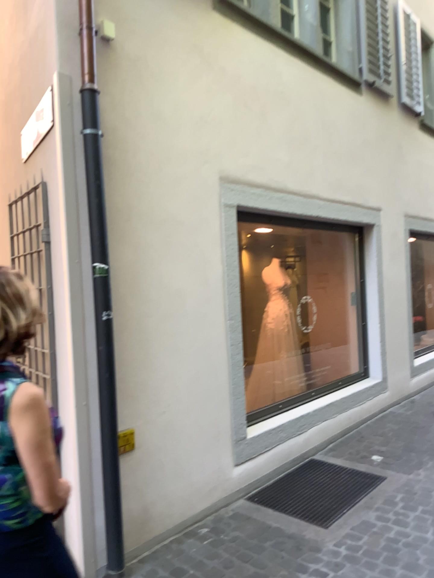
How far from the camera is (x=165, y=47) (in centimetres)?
293

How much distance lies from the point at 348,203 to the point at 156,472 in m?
3.08

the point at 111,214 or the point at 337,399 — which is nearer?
the point at 111,214

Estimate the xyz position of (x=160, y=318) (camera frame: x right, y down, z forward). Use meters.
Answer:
(-0.34, 0.19, 2.86)

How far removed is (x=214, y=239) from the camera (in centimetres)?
326

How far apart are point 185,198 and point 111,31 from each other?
1.02 m

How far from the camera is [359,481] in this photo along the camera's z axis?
3473 mm

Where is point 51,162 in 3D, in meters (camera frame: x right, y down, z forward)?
(-0.85, -0.64, 2.45)

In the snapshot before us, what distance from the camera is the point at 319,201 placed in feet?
14.0

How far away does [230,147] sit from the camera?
3.41 metres

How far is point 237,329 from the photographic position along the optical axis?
3410 mm

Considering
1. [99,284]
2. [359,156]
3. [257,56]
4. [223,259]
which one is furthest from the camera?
[359,156]

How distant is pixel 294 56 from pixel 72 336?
3.07 meters

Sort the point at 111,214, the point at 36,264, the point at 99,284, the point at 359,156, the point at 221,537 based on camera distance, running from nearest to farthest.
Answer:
the point at 99,284, the point at 111,214, the point at 221,537, the point at 36,264, the point at 359,156

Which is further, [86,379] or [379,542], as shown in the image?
[379,542]

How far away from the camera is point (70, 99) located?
2420mm

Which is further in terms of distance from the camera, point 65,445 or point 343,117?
point 343,117

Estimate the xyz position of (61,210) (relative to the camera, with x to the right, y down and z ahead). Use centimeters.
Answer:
(-80, -39, 243)

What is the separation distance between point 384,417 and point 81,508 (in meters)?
3.42

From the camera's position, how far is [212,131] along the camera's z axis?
326 centimetres

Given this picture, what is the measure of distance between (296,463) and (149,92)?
2.96m

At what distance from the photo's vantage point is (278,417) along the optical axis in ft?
12.8

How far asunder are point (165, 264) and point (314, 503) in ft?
6.13
